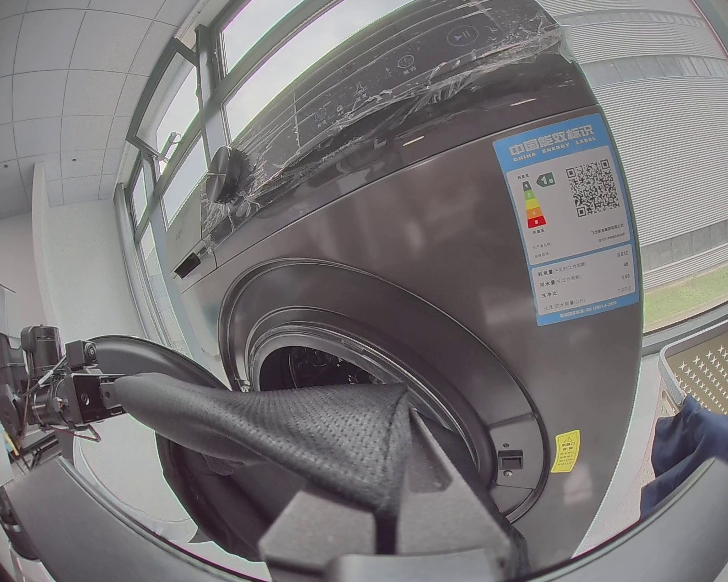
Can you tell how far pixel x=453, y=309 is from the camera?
roughly 0.146 m
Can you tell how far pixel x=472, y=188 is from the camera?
roughly 0.116 m
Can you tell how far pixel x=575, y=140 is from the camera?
roughly 0.081 m
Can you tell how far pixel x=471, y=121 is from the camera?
roughly 0.104 m
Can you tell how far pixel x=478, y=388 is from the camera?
roughly 0.160 m
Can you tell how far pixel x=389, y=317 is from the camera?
roughly 0.180 m
